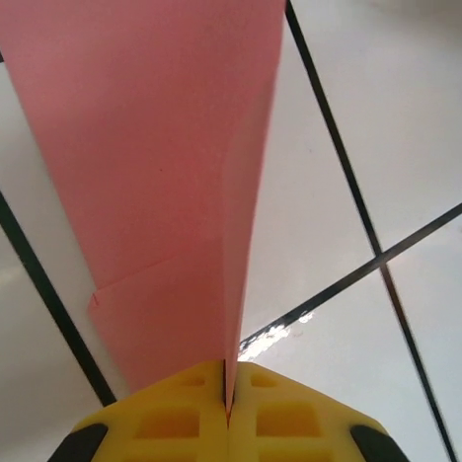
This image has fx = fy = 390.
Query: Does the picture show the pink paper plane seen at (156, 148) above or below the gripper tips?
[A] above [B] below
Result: A
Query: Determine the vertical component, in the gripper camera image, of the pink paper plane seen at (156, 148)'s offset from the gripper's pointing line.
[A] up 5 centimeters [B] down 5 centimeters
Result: A
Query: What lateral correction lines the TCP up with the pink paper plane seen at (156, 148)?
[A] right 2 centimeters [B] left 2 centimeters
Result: B
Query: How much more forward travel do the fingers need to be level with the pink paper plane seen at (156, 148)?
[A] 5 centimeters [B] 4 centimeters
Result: B
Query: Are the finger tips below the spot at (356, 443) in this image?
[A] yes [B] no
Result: B
